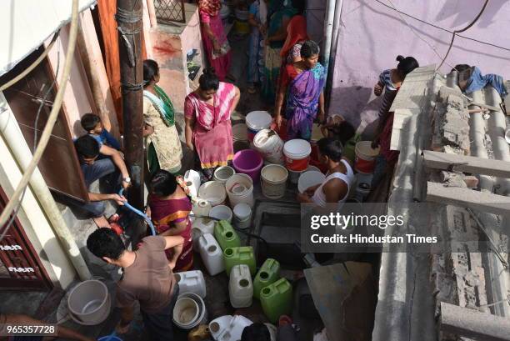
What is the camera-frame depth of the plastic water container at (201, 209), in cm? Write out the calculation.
Edges: (198, 197), (198, 217)
True span across the line of sight ≈ 26.6 cm
Span in the image = 217 - 197 = 20 px
Focal length ≈ 410 px
Depth = focal length × true span / span in the image = 410 × 26.6 / 20 = 545.3 cm
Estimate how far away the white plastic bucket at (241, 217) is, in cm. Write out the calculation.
Edges: (242, 202), (242, 229)
True span across the line of sight ≈ 35.3 cm
Span in the image = 229 - 202 = 27 px
Depth = focal length × true span / span in the image = 410 × 35.3 / 27 = 536.0 cm
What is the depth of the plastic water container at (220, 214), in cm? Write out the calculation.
Edges: (209, 210), (232, 217)
True span across the line of sight ≈ 32.0 cm
Span in the image = √((232 - 209)² + (217 - 210)²) = 24 px
Depth = focal length × true span / span in the image = 410 × 32.0 / 24 = 546.7 cm
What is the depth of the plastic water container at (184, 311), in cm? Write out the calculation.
Edges: (186, 296), (186, 329)
True span across the line of sight ≈ 34.4 cm
Span in the image = 329 - 296 = 33 px
Depth = focal length × true span / span in the image = 410 × 34.4 / 33 = 427.4 cm
